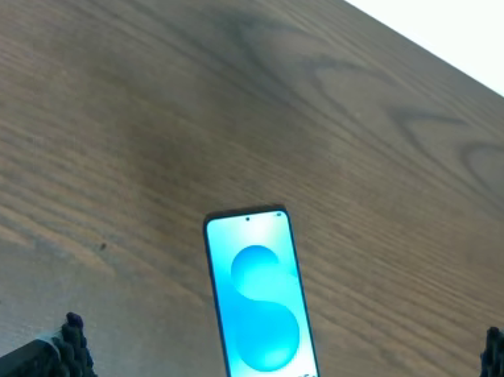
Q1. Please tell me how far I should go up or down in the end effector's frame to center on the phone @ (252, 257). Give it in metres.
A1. Down: 0.122 m

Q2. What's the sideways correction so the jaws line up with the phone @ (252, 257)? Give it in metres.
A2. Left: 0.031 m

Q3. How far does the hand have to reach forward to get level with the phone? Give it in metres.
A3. 0.229 m

